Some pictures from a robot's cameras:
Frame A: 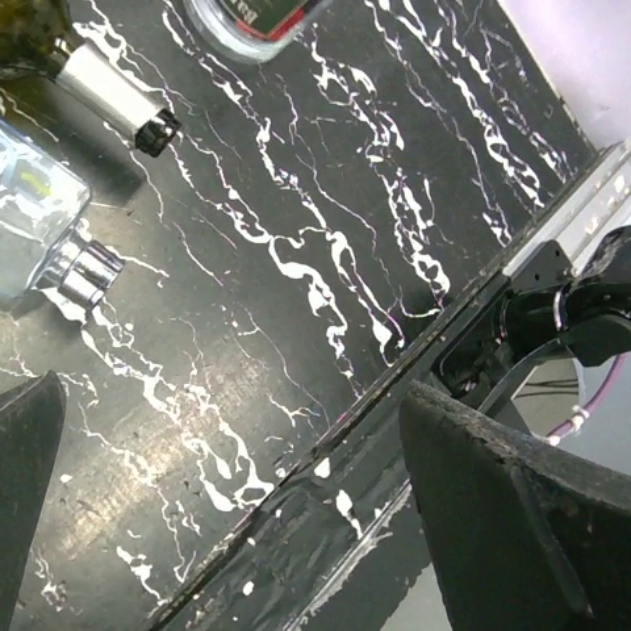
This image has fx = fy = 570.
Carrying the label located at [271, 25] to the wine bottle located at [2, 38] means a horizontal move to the left in the frame.
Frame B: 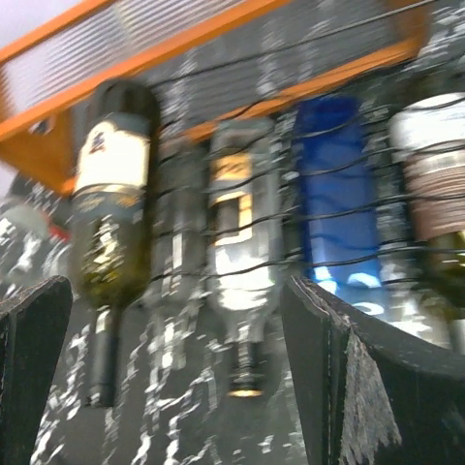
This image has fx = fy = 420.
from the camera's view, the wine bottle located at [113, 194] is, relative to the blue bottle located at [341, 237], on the left.
